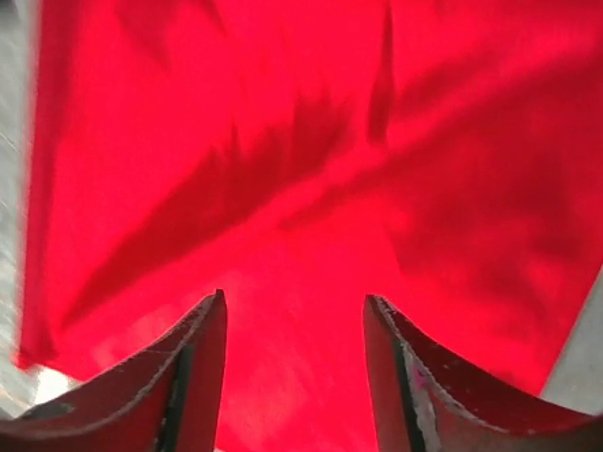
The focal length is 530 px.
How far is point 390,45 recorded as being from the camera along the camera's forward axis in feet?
0.599

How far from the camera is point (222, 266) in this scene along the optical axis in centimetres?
23.0

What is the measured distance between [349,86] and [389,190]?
4.0 cm

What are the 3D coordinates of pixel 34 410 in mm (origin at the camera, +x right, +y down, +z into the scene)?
(-39, 27, 76)

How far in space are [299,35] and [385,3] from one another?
32 mm

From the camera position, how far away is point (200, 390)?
0.362 ft

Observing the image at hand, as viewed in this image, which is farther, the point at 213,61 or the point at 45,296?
the point at 45,296

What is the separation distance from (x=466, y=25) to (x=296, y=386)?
0.518ft

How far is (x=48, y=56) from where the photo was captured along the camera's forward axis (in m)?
0.240

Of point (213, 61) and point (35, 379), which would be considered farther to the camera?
point (35, 379)

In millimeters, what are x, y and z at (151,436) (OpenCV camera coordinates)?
(-22, 31, 76)

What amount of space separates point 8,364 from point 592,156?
311 mm

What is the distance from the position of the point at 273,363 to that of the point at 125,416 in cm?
16.6

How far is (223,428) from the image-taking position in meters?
0.253

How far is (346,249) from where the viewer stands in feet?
0.681

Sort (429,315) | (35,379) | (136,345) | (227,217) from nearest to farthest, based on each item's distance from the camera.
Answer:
(429,315)
(227,217)
(136,345)
(35,379)

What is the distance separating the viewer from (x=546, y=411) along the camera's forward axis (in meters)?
0.070

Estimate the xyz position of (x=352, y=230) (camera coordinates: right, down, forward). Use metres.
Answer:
(0.020, 0.002, 0.205)

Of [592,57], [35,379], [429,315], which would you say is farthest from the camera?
[35,379]

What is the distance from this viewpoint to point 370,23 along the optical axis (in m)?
0.183

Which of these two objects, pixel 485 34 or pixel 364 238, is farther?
pixel 364 238

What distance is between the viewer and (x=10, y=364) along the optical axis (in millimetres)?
301
